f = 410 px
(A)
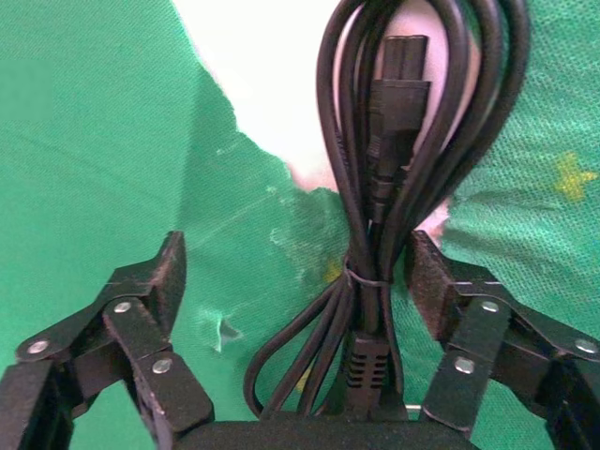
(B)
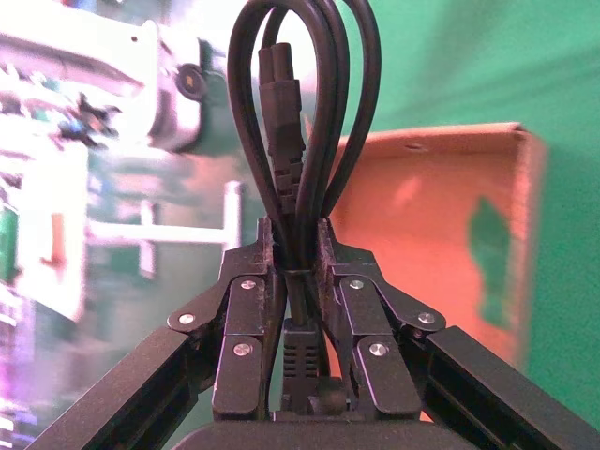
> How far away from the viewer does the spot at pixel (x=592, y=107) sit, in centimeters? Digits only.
26.4
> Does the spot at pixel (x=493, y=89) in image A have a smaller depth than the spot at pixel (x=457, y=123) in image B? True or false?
true
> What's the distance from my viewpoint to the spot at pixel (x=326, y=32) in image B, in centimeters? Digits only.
12.8
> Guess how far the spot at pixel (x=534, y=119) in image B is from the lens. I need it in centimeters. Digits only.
28.5
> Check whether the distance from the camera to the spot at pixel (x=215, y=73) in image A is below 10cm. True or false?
false
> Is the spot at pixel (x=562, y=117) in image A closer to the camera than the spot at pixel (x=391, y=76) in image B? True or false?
true
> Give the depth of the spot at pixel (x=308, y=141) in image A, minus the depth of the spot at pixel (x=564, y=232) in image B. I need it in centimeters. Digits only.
-9.5
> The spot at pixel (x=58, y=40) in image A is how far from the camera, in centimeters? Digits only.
20.8
